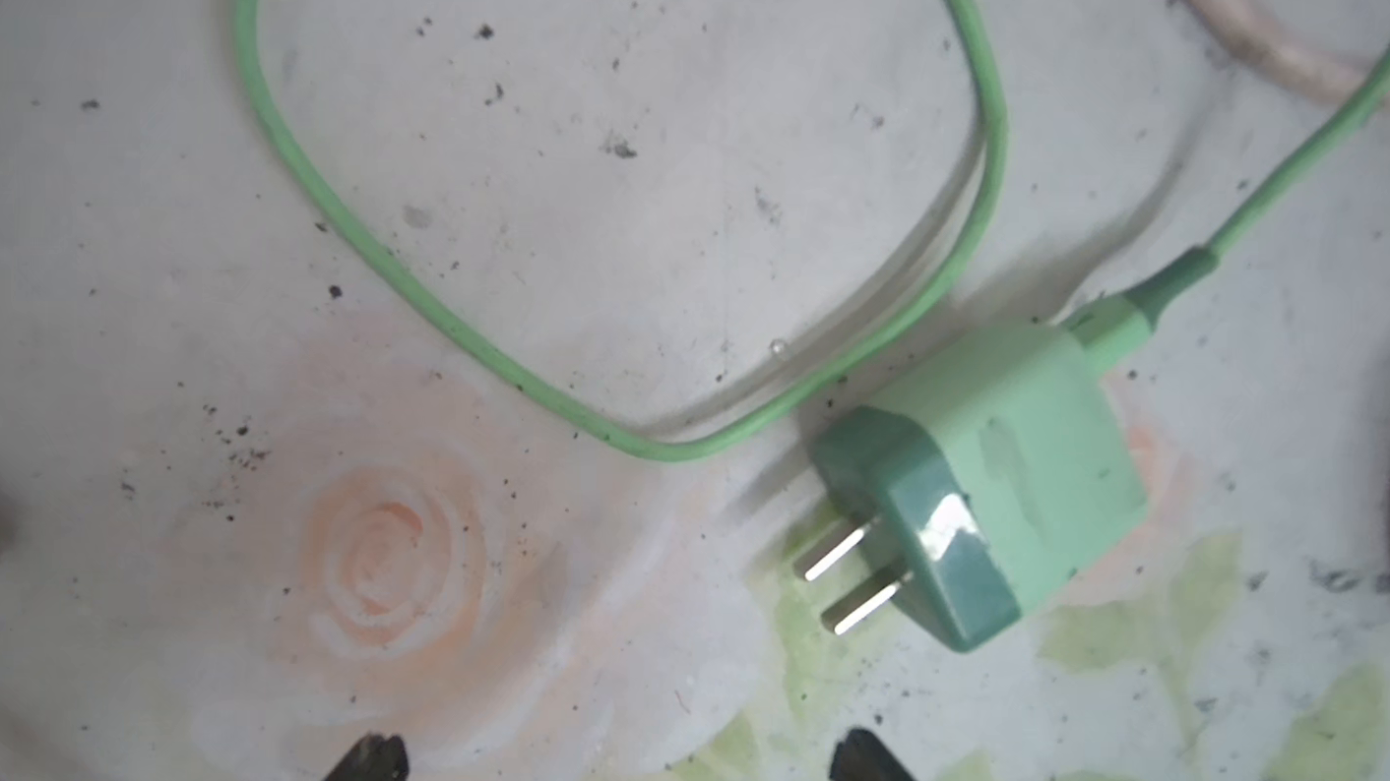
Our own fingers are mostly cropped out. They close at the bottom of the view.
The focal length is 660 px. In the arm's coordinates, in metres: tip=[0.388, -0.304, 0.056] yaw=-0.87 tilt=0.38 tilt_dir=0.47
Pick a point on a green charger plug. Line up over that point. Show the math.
Green charger plug: at (981, 478)
Spot straight below the gripper: (595, 640)
Offset right in the picture ~ 0.066 m
Offset up in the picture ~ 0.035 m
Picture right, in the arm's axes = (cos(yaw), sin(yaw)) = (cos(-0.87), sin(-0.87)) = (0.645, -0.764)
Picture up, in the arm's axes = (-sin(yaw), cos(yaw)) = (0.764, 0.645)
Move = offset right * picture right + offset up * picture up = 0.066 * (0.645, -0.764) + 0.035 * (0.764, 0.645) = (0.069, -0.028) m
Goal = tip + move = (0.388, -0.304) + (0.069, -0.028) = (0.457, -0.332) m
Length of the move = sqrt(0.069**2 + (-0.028)**2) = 0.074 m
Already lined up (within 0.02 m)? 0.074 >= 0.02, so no
